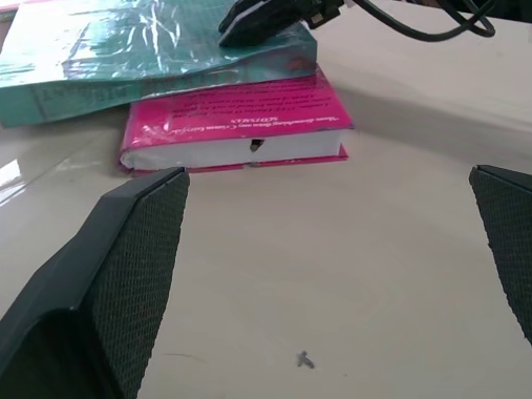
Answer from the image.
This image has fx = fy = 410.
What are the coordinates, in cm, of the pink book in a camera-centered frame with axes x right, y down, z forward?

(-0.4, -2.1, 29.4)

